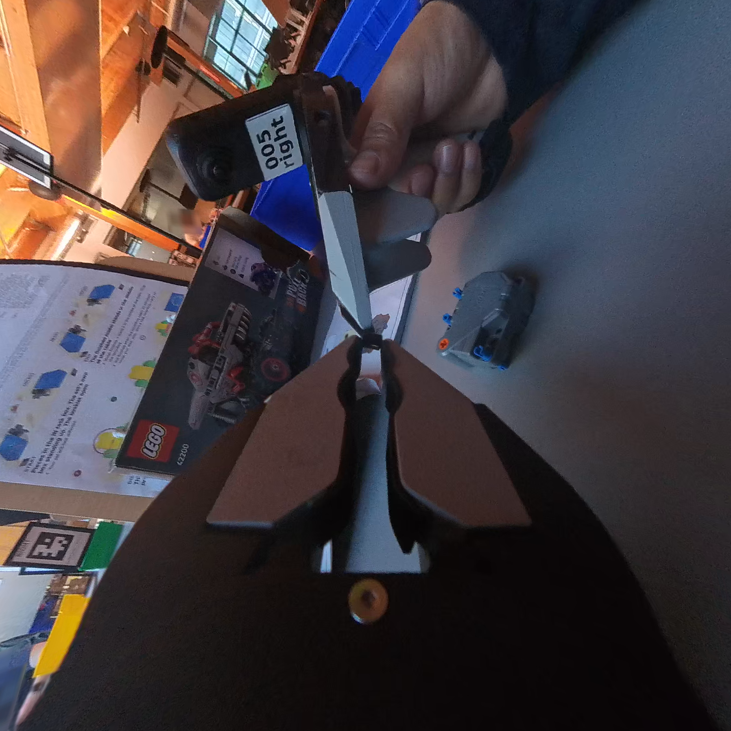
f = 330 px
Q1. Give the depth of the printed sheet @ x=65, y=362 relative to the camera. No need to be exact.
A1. 41 cm.

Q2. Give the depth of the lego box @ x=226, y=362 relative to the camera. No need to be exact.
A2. 32 cm.

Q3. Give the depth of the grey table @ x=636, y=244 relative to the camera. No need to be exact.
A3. 14 cm.

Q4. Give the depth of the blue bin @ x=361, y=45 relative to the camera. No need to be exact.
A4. 30 cm.

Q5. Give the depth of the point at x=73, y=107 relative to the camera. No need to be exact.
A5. 420 cm.

